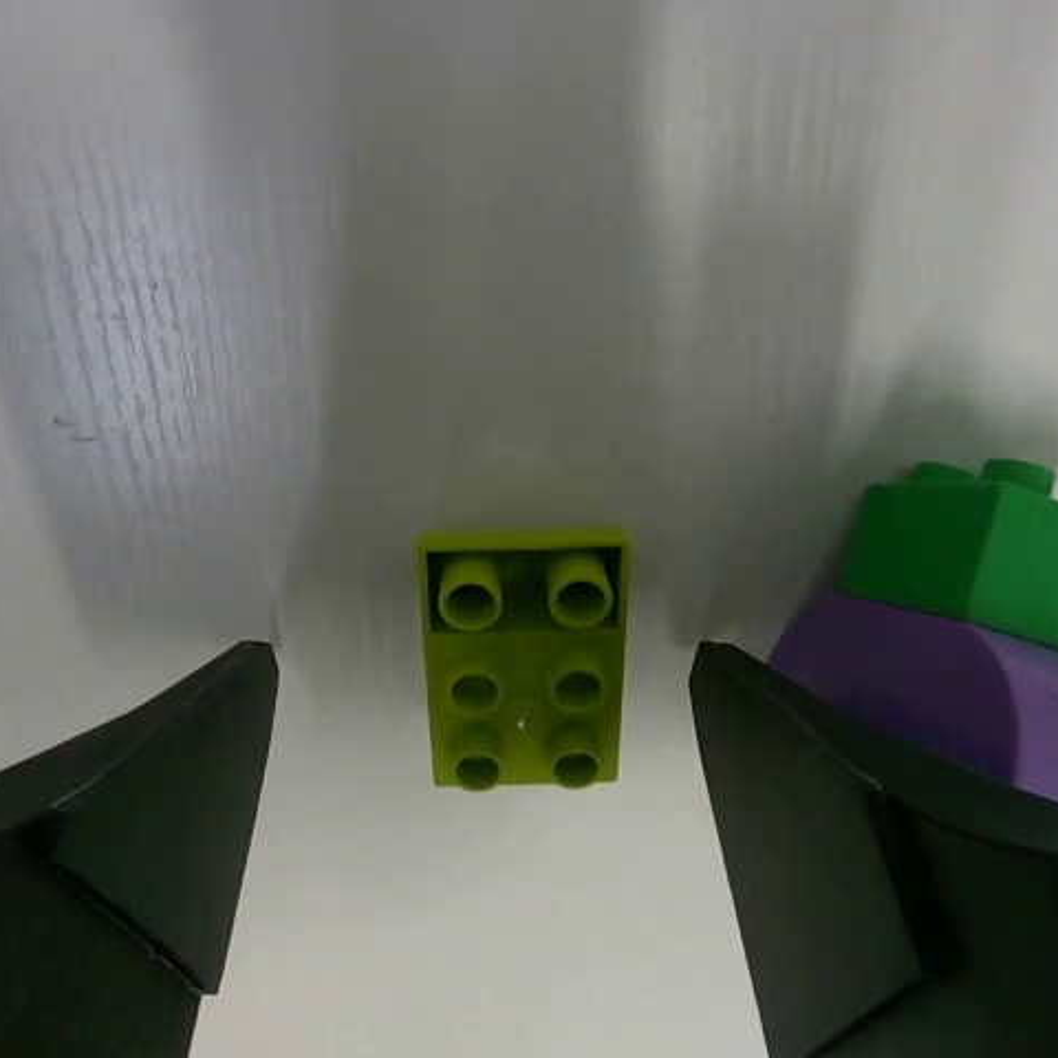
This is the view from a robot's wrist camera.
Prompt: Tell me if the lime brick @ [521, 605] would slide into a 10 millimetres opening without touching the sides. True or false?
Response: False

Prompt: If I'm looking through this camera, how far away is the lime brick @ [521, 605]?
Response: 13.1 centimetres

